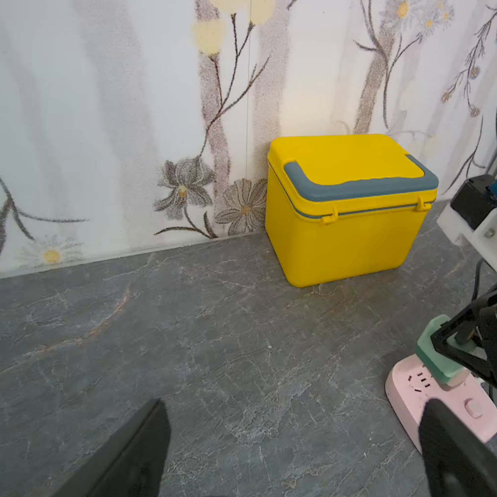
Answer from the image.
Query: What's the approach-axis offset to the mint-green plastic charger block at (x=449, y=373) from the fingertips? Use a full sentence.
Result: Projected onto the approach axis, the distance from the fingertips to the mint-green plastic charger block at (x=449, y=373) comes to 0.160 m.
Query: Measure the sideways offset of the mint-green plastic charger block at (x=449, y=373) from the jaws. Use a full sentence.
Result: I need to move sideways to line up with the mint-green plastic charger block at (x=449, y=373), and the move is 0.153 m right.
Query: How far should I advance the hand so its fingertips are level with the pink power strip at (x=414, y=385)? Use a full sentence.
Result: Only counting the approach direction, the pink power strip at (x=414, y=385) is forward of the fingertip plane by 0.184 m.
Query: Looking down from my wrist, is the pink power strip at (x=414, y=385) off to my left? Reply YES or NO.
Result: NO.
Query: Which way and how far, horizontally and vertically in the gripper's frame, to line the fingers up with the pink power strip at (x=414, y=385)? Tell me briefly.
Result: Go 0.135 m right and 0.214 m down.
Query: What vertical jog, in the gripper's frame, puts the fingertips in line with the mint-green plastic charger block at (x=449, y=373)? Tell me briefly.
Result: It's 0.168 m down.
